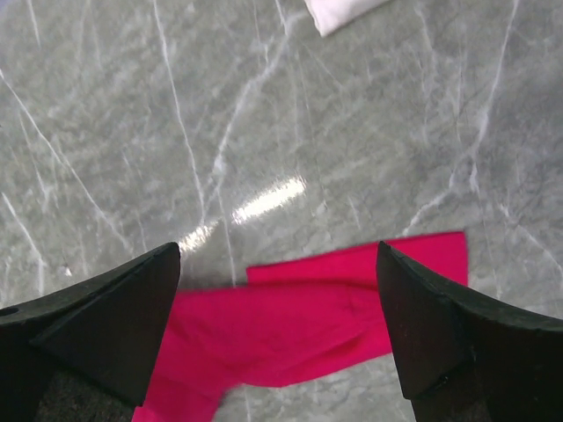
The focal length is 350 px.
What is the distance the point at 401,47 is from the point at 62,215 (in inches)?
15.32

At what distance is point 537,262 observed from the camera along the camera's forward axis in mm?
261

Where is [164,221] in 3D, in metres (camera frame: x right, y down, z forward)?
(-0.125, 0.012, 0.350)

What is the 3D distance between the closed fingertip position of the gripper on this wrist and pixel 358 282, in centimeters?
17.0

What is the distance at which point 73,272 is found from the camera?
39.5cm

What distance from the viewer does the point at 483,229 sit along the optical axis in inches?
10.58

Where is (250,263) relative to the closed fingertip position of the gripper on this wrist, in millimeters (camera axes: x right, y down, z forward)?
(-31, 33, 180)

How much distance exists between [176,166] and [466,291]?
299mm

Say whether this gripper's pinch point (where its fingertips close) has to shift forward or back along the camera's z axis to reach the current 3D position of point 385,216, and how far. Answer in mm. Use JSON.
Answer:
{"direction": "forward", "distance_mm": 139}

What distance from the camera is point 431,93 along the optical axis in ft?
0.88

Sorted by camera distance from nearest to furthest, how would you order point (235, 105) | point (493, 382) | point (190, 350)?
point (493, 382)
point (235, 105)
point (190, 350)

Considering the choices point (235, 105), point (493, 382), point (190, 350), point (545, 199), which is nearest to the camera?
point (493, 382)

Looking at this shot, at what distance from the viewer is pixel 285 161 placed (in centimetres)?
30.7

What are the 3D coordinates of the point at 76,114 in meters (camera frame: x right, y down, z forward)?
(-0.225, -0.101, 0.364)

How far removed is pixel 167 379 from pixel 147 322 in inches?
10.89

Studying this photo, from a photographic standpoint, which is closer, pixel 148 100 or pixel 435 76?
pixel 435 76

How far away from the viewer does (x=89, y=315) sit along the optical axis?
8.4 centimetres

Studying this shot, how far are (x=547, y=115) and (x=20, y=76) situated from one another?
0.51m

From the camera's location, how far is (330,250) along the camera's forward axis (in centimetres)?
30.6

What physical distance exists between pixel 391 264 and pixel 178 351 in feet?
0.93

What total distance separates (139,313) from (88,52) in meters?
0.35

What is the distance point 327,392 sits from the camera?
1.064 ft

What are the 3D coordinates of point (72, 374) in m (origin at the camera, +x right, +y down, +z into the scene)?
(-0.049, 0.037, 0.078)

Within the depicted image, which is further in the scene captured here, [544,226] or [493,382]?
[544,226]

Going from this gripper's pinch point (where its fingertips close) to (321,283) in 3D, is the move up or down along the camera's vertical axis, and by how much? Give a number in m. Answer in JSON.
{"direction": "down", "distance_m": 0.047}

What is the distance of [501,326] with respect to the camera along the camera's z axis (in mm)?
63
